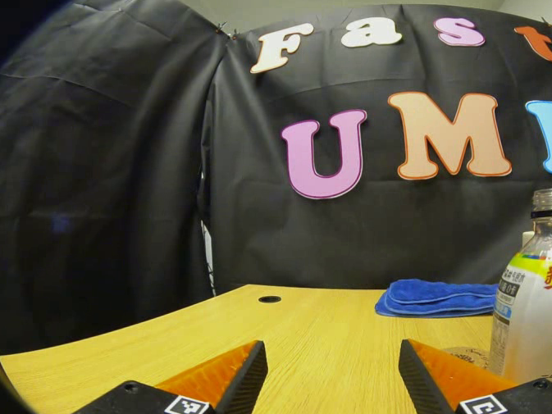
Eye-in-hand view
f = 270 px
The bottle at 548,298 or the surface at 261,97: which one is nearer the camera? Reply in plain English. Out of the bottle at 548,298 and the surface at 261,97, closest to the camera is the bottle at 548,298.
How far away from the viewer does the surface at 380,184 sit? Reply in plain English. The range from the camera to the surface at 380,184 is 28 in.
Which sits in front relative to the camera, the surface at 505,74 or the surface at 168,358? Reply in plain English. Of the surface at 505,74 and the surface at 168,358, nearest the camera position is the surface at 168,358.
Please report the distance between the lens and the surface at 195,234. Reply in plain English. The distance between the camera and the surface at 195,234 comes out to 37 in.
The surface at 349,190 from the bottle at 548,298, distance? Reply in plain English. The distance separating the surface at 349,190 and the bottle at 548,298 is roughly 28 in.
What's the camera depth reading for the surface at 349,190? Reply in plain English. The distance from the camera to the surface at 349,190 is 29 in.
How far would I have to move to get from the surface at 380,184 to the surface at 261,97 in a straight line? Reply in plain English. The segment joining the surface at 380,184 and the surface at 261,97 has a length of 23 in.
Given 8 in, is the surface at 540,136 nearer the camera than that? no
